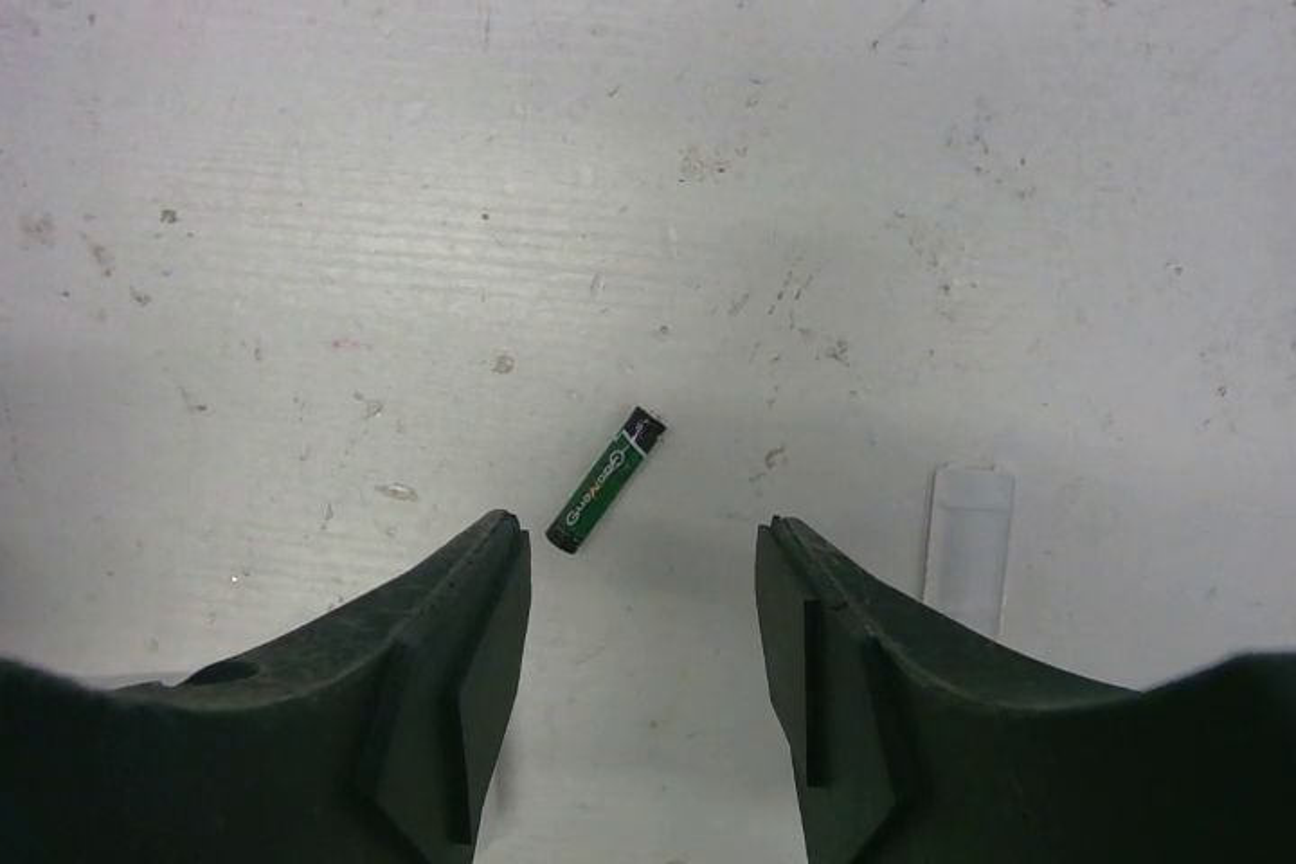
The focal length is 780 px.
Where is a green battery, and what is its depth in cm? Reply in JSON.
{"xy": [621, 458], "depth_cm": 20.4}
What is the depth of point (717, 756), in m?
0.222
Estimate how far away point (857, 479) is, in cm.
21.8
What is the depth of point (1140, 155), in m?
0.215
